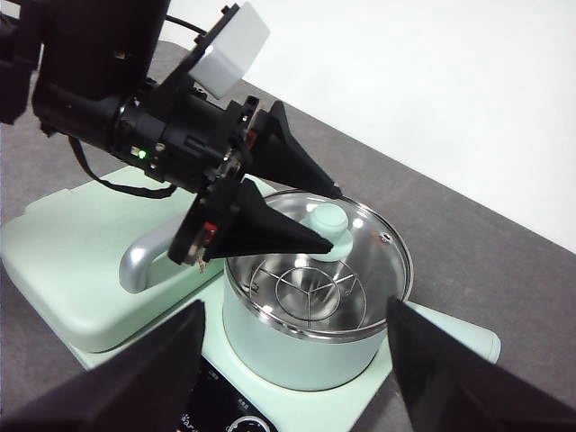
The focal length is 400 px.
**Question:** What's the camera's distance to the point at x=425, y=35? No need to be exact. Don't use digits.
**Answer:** Sixty-two centimetres.

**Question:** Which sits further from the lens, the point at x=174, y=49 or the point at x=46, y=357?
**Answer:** The point at x=174, y=49.

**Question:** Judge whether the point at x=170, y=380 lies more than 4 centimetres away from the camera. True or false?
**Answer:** True.

